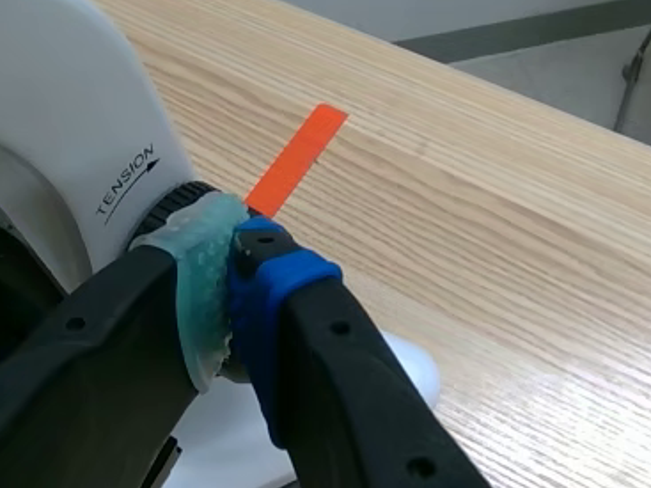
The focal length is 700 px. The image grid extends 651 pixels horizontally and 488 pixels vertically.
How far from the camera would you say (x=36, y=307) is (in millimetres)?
166

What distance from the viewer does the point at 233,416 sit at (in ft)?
0.888

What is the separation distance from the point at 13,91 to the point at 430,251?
0.884 ft

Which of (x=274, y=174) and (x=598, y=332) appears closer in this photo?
(x=598, y=332)

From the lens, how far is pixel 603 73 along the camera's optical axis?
1420 millimetres

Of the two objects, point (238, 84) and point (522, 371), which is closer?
point (522, 371)

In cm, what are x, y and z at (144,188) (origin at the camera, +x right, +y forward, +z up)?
(-4.7, 17.9, 1.4)

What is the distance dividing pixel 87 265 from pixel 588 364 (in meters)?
0.255

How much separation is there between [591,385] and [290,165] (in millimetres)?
196

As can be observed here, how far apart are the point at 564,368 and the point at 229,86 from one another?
25.2cm

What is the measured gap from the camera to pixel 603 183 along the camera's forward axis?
1.286 ft

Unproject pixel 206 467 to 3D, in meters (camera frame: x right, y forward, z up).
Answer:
(-0.046, 0.264, -0.085)

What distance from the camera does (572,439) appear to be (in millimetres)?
324

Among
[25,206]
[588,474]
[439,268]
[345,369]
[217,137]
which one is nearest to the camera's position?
[345,369]

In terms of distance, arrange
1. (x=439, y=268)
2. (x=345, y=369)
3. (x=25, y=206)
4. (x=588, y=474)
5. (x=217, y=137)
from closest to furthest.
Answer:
(x=345, y=369)
(x=25, y=206)
(x=588, y=474)
(x=439, y=268)
(x=217, y=137)

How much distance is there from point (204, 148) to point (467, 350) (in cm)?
18.8

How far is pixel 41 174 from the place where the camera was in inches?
5.88

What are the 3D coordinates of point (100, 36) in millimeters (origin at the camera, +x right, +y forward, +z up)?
(-48, 145, 44)

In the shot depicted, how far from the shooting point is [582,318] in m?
0.353

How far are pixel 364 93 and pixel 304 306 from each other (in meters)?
0.345

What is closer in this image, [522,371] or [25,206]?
[25,206]

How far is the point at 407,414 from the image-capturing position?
0.075 meters

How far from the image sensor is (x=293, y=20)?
1.499ft
